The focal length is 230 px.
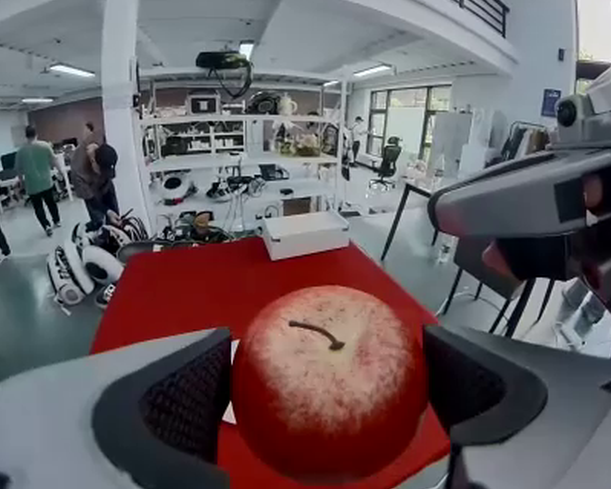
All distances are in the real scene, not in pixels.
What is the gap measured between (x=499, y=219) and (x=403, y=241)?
2.401 meters

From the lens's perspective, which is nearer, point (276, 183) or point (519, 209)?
point (519, 209)

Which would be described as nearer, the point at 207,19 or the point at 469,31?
the point at 469,31

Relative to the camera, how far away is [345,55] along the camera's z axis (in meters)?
3.786

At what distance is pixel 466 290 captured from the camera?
5.109 feet

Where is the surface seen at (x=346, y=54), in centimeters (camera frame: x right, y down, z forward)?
(77.0, -379.7, 367.9)

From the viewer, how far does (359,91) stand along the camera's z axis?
4.947 meters

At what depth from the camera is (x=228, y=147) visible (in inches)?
246.40

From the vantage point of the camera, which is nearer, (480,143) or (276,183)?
(276,183)

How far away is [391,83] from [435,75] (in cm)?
112.4

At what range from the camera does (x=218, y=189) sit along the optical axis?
2.174 meters

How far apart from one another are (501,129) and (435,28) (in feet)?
7.762

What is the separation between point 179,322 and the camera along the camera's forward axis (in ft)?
1.487

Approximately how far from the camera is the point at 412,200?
3514 millimetres

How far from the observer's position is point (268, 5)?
2.004 m

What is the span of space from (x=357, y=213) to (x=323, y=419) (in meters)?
2.968

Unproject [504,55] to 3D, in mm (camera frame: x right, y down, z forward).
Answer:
(3189, -2981, 2196)

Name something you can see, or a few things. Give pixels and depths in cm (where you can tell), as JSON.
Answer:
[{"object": "red apple", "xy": [330, 377]}, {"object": "white box", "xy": [305, 233], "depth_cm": 65.1}]
